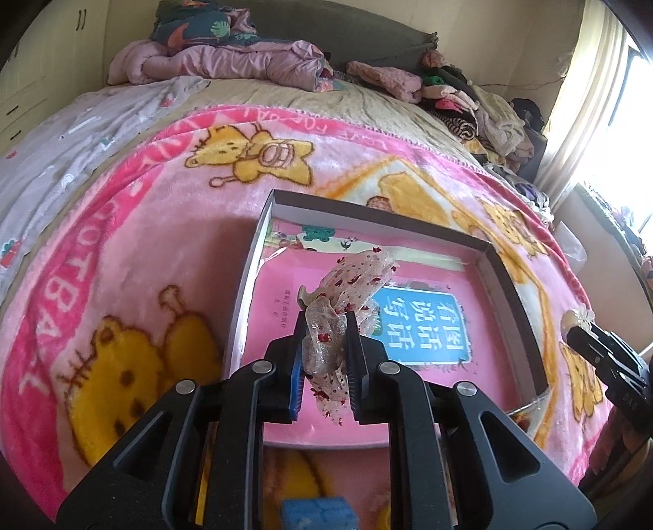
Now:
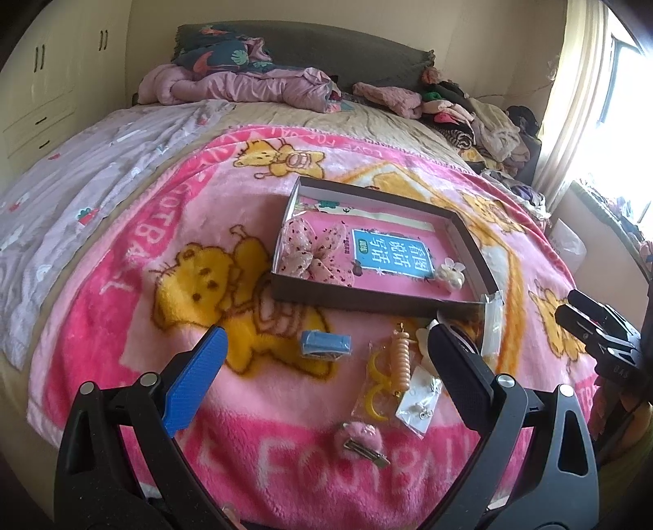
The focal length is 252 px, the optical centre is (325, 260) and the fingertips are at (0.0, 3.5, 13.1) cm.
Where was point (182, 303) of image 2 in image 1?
[101, 435]
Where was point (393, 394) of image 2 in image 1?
out of view
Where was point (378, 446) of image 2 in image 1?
out of view
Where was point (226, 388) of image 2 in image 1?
out of view
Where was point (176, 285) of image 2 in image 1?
[93, 397]
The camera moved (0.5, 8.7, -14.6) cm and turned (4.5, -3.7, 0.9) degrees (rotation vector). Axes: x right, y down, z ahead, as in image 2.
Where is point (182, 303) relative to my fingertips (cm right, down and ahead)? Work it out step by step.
Match in image 1: (101, 435)
Lens distortion: too large to triangulate
Depth by eye: about 22.2 cm
Right of the camera: about -14.5 cm
Down from the camera: about 4.3 cm
From the fingertips = (right, down, depth) - fingertips = (-14.5, 4.3, 22.2) - (0.0, 3.5, 13.1) = (-14.5, 0.8, 9.1) cm
Between the fingers? no
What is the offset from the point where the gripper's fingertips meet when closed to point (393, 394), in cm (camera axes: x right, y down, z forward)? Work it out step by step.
Match in image 1: out of view, so can't triangulate
Depth by eye: about 19.3 cm
Right of the camera: about 5.9 cm
Down from the camera: about 11.8 cm
From the fingertips = (right, down, depth) - fingertips = (5.9, 11.8, 19.3) - (0.0, 3.5, 13.1) = (5.9, 8.3, 6.2) cm
Between the fingers? no
